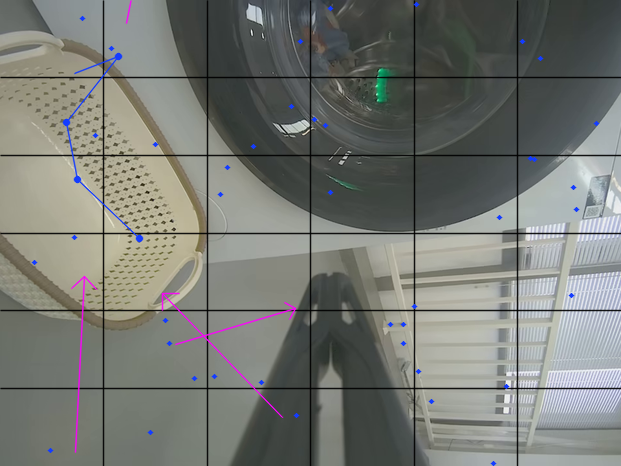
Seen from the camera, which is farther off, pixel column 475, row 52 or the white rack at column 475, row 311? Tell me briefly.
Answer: Looks like the white rack at column 475, row 311.
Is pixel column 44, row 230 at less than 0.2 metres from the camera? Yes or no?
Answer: No.
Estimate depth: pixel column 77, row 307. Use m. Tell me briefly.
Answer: Looks like 0.305 metres.
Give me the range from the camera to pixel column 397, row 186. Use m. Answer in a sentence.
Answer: It's 0.387 metres away.
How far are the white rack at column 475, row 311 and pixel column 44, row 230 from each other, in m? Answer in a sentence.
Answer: The distance is about 1.789 metres.
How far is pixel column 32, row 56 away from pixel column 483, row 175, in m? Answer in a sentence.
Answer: The distance is about 0.469 metres.
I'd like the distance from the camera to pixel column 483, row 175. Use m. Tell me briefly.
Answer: 0.347 metres.
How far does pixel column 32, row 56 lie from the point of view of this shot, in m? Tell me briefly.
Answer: 0.291 metres.
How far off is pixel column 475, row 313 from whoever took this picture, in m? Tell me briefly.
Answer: Approximately 1.646 metres.
